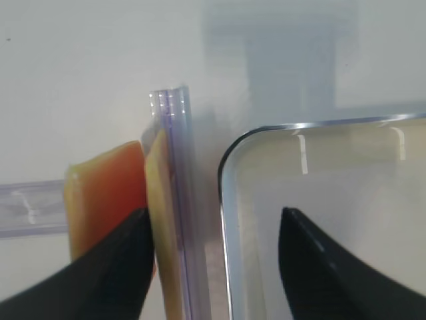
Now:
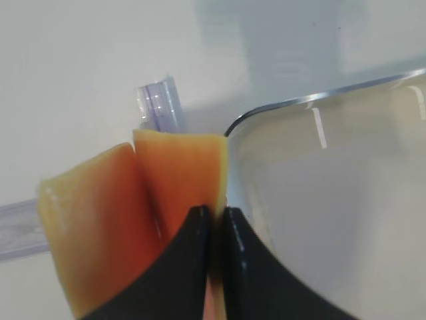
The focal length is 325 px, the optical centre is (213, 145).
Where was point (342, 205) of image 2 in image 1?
[322, 225]
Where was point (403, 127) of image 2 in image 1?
[383, 162]
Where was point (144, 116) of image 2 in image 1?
[156, 119]
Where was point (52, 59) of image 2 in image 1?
[79, 53]
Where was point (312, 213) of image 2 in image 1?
hidden
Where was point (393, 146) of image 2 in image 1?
[373, 178]
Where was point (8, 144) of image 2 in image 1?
[21, 126]
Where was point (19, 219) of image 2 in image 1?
[17, 199]
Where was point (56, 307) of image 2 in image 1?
hidden
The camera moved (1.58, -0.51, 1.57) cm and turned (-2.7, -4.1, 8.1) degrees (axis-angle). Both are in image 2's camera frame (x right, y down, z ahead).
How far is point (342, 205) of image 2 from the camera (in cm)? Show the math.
In image 1: (322, 225)
Lens distortion: small
Corrected for the turn = (322, 225) rotated by (2.7, 4.1, -8.1) degrees = (357, 193)
Parallax in x = 357 - 342 = 15 px
Pixels from centre = 357 - 213 = 144 px
Depth = (focal length * move right - pixels from centre * move ahead) / parallax = (325 * 1.58 - 144 * 1.57) / 15 = (513.5 - 226.08) / 15 = 287.42 / 15 = 19.2 cm
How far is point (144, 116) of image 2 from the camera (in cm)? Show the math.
In image 1: (156, 119)
Lens distortion: small
Corrected for the turn = (156, 119) rotated by (2.7, 4.1, -8.1) degrees = (175, 111)
Parallax in x = 175 - 144 = 31 px
Pixels from centre = 175 - 213 = -38 px
Depth = (focal length * move right - pixels from centre * move ahead) / parallax = (325 * 1.58 - (-38) * 1.57) / 31 = (513.5 - (-59.66)) / 31 = 573.16 / 31 = 18.5 cm
